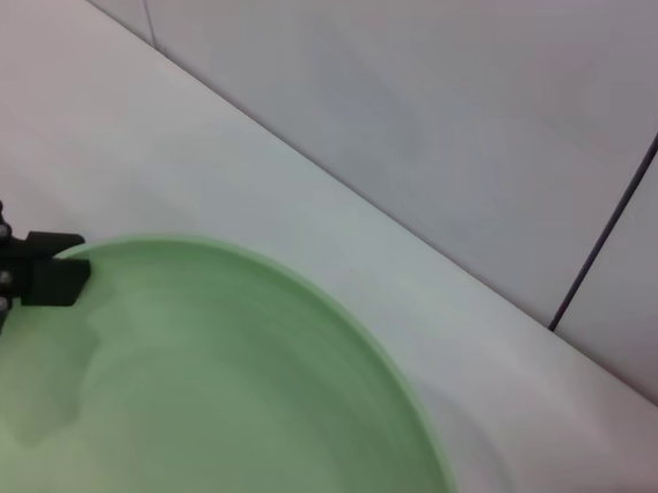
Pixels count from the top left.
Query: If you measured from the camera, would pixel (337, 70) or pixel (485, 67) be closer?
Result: Comparing pixel (337, 70) and pixel (485, 67), the smaller distance from the camera belongs to pixel (485, 67).
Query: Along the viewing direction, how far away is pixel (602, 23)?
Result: The camera sees pixel (602, 23) at a depth of 29.8cm.
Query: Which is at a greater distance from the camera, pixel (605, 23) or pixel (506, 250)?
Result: As for pixel (605, 23) and pixel (506, 250), the farther away is pixel (506, 250).
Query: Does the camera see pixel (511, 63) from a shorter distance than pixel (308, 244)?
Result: Yes.
